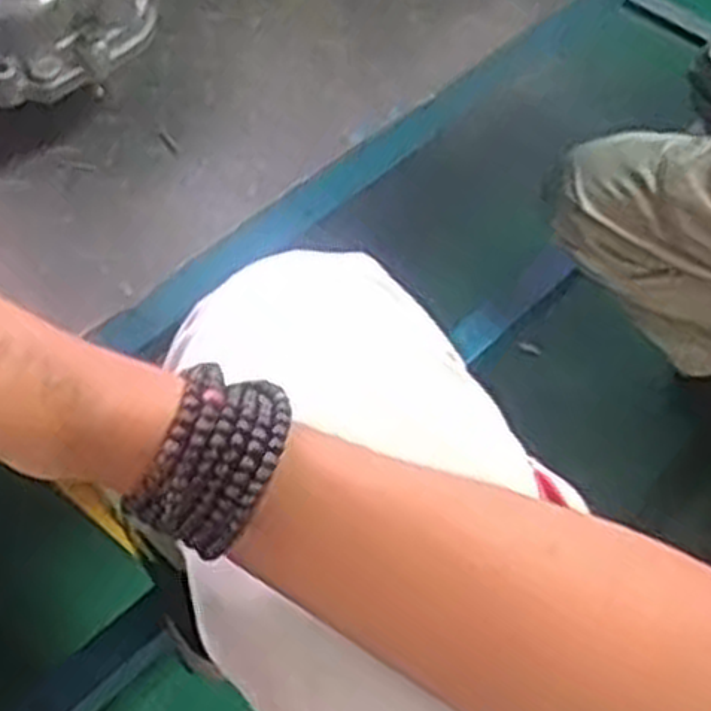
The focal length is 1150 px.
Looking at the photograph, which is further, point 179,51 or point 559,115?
point 559,115

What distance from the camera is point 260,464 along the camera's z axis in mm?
376

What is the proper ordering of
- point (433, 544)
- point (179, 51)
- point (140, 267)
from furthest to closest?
1. point (179, 51)
2. point (140, 267)
3. point (433, 544)

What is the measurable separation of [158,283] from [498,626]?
28.7 centimetres

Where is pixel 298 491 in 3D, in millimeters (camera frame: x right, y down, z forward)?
(-19, 46, 389)

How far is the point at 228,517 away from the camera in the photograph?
0.379 metres

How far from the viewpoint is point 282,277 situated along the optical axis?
1.652 feet

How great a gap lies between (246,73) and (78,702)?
669 mm

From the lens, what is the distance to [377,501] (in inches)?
15.45

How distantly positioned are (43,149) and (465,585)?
1.284ft

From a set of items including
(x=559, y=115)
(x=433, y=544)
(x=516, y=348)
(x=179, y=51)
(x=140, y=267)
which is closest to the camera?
(x=433, y=544)

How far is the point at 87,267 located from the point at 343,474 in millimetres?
263

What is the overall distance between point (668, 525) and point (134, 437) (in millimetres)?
1234

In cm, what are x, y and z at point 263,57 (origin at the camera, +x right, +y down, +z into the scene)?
(-5.8, -18.6, 71.8)

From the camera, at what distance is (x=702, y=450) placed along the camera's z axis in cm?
150.1

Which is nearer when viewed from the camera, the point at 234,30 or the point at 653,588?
the point at 653,588

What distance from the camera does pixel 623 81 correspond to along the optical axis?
161.7cm

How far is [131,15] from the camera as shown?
2.054 ft

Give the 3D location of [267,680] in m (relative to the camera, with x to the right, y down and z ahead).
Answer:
(-0.038, 0.140, 0.493)

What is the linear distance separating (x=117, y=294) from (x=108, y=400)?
0.235 meters

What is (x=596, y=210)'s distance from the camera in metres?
1.103

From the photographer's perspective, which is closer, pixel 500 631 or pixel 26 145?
pixel 500 631

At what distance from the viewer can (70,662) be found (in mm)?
1095
